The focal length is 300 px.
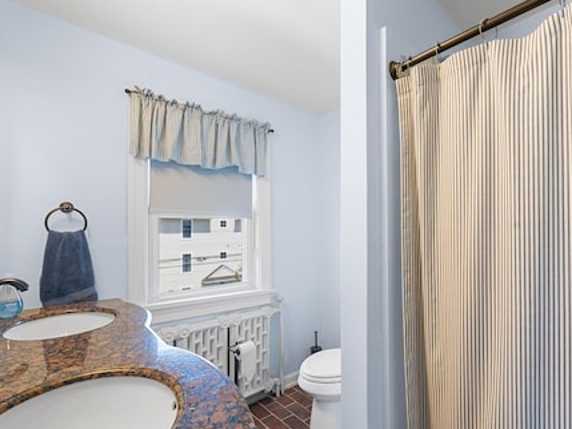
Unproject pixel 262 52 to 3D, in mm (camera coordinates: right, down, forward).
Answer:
(-117, -947, 1875)

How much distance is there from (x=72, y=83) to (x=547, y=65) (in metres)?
2.09

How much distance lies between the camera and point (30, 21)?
170cm

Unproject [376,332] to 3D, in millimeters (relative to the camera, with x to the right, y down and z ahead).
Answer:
(308, 394, 961)

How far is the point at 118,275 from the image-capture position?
6.13 ft

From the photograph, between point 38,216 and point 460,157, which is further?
point 38,216

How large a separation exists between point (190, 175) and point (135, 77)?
0.63 meters

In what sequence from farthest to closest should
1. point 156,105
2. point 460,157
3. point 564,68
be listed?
1. point 156,105
2. point 460,157
3. point 564,68

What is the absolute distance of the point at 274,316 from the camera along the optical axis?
7.90 feet

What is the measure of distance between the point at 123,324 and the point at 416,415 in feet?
3.56

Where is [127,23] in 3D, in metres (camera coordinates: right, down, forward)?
(-0.79, -0.97, 1.73)

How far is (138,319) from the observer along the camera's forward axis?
1.28 m

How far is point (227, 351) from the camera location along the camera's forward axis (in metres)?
2.12

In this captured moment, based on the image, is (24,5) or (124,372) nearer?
(124,372)

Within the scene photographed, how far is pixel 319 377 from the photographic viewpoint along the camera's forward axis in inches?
66.5

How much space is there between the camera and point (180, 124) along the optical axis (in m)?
2.05

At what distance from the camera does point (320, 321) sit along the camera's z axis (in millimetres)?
2649

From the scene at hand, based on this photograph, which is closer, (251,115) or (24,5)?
(24,5)

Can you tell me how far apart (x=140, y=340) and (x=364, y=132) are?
3.21 ft

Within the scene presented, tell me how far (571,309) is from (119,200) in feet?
6.77

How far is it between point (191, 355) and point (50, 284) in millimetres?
1117

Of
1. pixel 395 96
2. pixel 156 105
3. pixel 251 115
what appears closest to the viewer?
pixel 395 96

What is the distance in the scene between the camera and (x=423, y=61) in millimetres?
955
